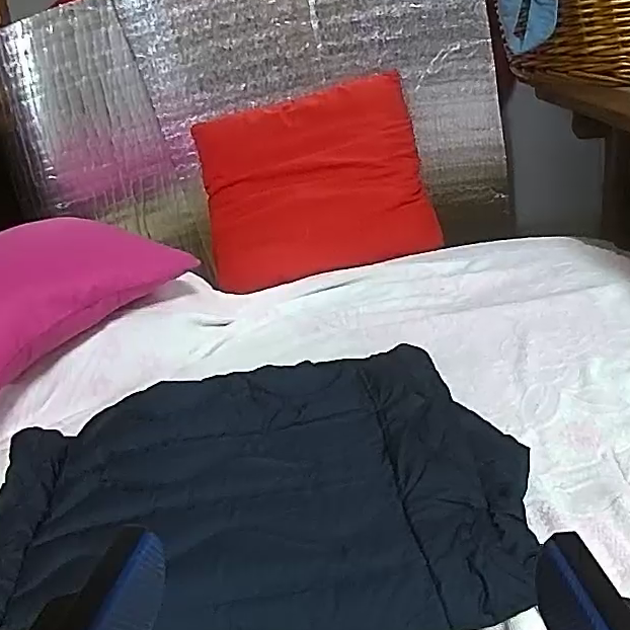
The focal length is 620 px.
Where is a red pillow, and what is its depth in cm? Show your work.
Position in the image: (313, 182)
Edges: (209, 206), (417, 158)
Span in the image = √((417 - 209)² + (206 - 158)²) = 213 px
Actual span ≈ 38.8 cm
Distance from the camera = focal length × actual span / span in the image = 620 × 38.8 / 213 = 112.9 cm
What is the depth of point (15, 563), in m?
0.46
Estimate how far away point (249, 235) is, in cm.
105.2
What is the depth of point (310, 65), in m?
1.09
